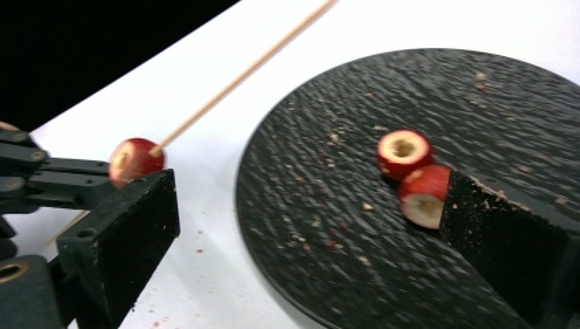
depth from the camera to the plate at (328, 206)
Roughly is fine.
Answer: Somewhere near 18 cm.
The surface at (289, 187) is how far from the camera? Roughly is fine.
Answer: Around 19 cm.
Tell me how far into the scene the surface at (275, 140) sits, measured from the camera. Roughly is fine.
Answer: Somewhere near 22 cm.
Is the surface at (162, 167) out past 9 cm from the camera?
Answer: yes
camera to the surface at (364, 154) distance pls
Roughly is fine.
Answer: I'd say 20 cm.
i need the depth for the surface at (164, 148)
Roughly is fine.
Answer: Approximately 29 cm.
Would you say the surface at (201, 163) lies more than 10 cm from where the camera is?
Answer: yes
